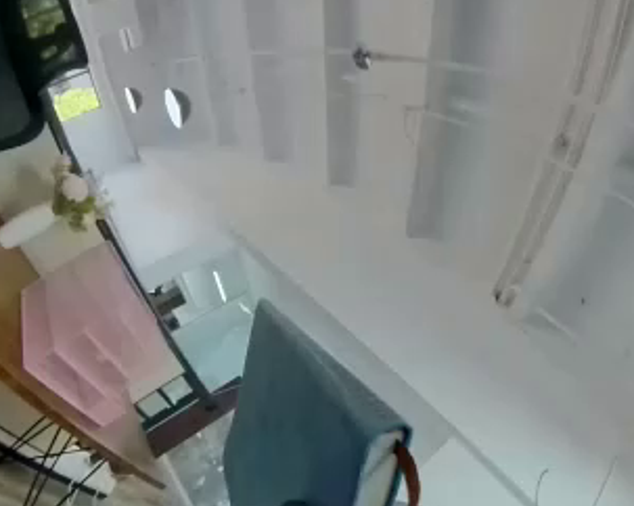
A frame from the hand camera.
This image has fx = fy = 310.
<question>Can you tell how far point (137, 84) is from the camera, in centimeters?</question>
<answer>Point (137, 84) sits about 553 centimeters away.</answer>
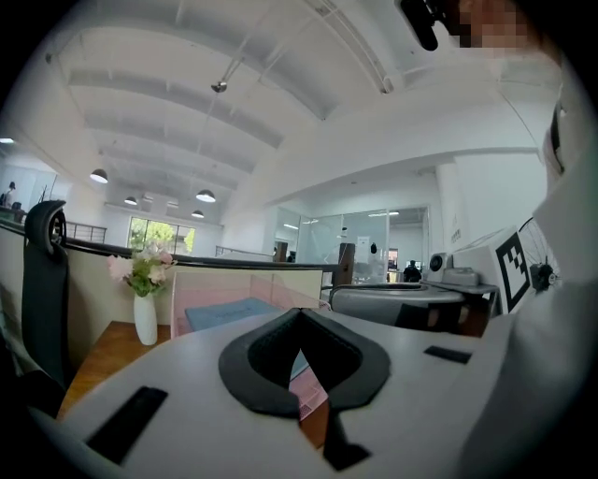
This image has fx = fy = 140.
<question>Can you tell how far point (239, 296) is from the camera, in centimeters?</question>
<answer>Point (239, 296) sits about 40 centimeters away.</answer>
